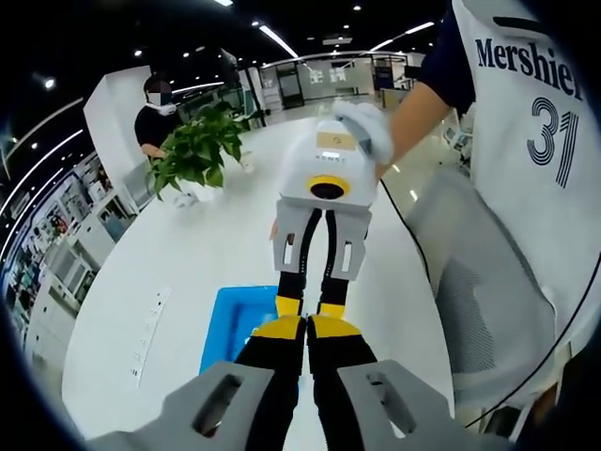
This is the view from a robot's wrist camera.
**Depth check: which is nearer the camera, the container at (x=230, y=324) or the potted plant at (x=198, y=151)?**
the container

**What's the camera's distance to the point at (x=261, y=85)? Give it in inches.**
Depth: 211.6 in.

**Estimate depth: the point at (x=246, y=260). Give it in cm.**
43.3 cm from the camera.

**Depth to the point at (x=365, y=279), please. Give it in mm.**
Maybe 340 mm.

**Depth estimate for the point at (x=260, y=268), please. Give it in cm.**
Depth: 40.9 cm.

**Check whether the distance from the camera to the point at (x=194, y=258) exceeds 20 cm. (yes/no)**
yes

